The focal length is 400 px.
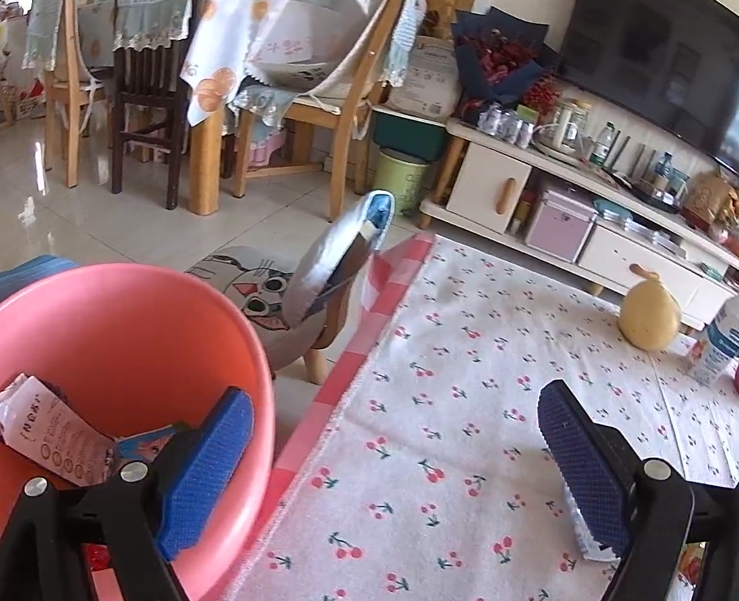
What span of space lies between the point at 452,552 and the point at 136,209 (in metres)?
1.494

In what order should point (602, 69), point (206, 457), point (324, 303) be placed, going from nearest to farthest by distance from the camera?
point (206, 457), point (324, 303), point (602, 69)

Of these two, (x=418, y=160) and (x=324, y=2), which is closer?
(x=324, y=2)

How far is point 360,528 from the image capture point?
0.612 feet

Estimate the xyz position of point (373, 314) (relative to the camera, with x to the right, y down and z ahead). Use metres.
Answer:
(0.004, 0.012, 0.345)

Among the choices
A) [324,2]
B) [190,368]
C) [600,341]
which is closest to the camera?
[190,368]

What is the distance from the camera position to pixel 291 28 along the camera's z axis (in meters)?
1.064

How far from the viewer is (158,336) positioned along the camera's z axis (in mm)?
243

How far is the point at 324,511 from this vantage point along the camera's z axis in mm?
190

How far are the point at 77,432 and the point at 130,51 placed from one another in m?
1.370

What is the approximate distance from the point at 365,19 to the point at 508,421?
4.084 ft

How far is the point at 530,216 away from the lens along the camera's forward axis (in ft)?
4.504

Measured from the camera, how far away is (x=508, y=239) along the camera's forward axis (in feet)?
4.637

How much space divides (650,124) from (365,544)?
181.2 centimetres

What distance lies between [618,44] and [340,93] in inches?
44.69

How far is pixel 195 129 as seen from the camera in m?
1.122

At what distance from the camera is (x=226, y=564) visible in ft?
0.401

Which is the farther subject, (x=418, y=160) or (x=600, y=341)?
(x=418, y=160)

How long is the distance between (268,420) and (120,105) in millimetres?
1524

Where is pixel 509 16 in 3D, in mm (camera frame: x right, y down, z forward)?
(554, -1152, 1223)

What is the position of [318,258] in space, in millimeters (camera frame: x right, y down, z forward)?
(-52, -42, 399)

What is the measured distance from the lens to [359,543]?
17.9 centimetres
